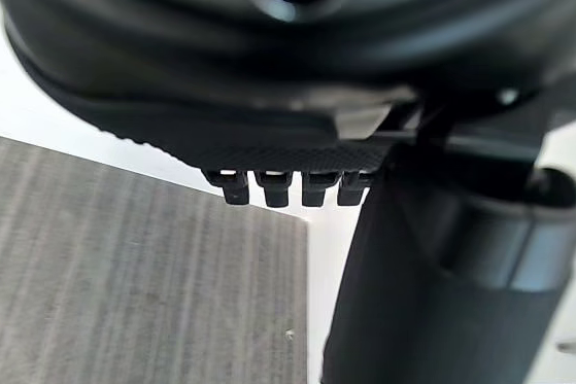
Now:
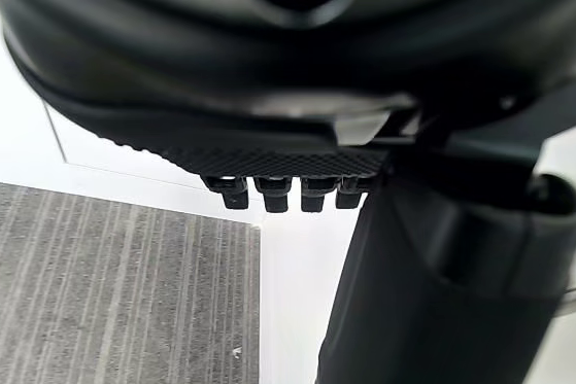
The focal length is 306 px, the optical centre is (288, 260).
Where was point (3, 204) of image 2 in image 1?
[88, 180]
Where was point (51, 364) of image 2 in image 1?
[139, 334]
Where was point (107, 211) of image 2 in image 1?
[180, 196]
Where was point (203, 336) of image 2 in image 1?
[262, 317]
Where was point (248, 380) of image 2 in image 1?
[300, 359]
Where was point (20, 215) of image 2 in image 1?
[104, 193]
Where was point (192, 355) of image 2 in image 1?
[254, 334]
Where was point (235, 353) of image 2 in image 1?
[288, 334]
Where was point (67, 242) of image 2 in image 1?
[147, 222]
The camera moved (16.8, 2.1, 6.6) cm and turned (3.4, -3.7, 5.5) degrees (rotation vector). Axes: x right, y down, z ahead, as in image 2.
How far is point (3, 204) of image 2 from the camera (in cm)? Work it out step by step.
In image 1: (88, 180)
Lens distortion: small
With the camera's turn undone = (88, 180) rotated by (-3.4, 3.7, -5.5) degrees = (112, 219)
Shift in x = 112 - 3 = 109 px
Pixels from centre = 112 - 288 = -176 px
Depth = (focal length × move right - pixels from centre × move ahead) / shift = (306 × 16.8 - (-176) × 6.6) / 109 = (5140.8 - (-1161.6)) / 109 = 6302.4 / 109 = 57.8 cm
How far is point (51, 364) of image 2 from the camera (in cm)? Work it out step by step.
In image 1: (139, 334)
Lens distortion: small
With the camera's turn undone = (139, 334) rotated by (-3.4, 3.7, -5.5) degrees = (169, 364)
Shift in x = 169 - 51 = 118 px
Pixels from centre = 169 - 288 = -119 px
Depth = (focal length × move right - pixels from centre × move ahead) / shift = (306 × 16.8 - (-119) × 6.6) / 118 = (5140.8 - (-785.4)) / 118 = 5926.2 / 118 = 50.2 cm
